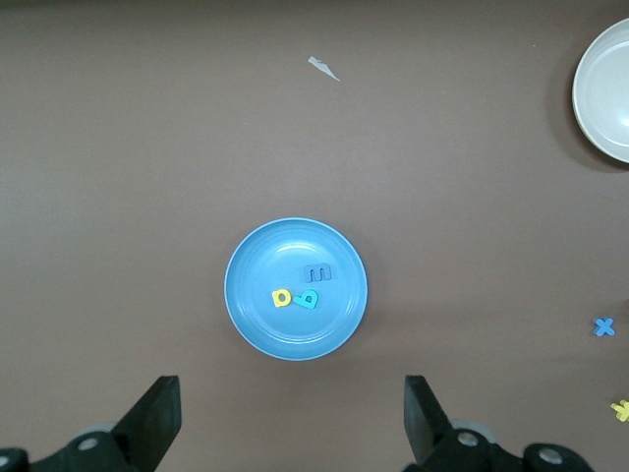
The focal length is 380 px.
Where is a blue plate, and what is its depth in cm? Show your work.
Location: (296, 277)
Edges: (224, 289), (367, 289)
Span in the image = 367 - 224 = 143 px
Real span: about 19.7 cm
Distance from the camera = focal length * real span / span in the image = 380 * 19.7 / 143 = 52.3 cm
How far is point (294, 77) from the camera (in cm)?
54.2
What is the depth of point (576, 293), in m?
0.530
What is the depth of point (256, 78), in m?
0.544
